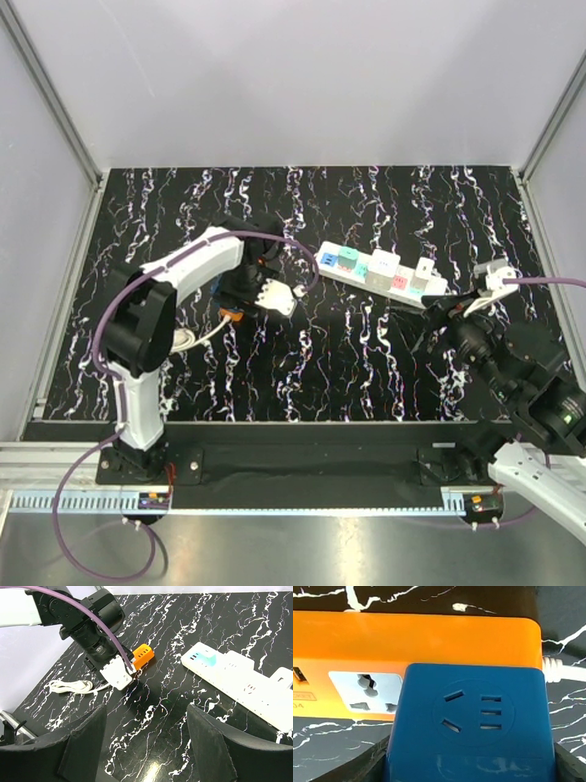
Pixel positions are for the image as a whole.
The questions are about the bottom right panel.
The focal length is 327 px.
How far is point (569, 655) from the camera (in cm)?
17.3
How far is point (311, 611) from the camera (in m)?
0.155
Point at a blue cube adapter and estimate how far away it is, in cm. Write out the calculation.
Pixel: (469, 747)
Edge pixels: (387, 753), (555, 761)
Size in pixels = sqrt((555 - 387)**2 + (761 - 753)**2) = 168 px
True size ~ 5.7 cm
Depth = focal length * true size / size in pixels = 327 * 5.7 / 168 = 11.1 cm
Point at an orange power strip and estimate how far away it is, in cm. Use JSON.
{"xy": [309, 655], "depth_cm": 14.0}
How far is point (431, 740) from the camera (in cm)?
11.3
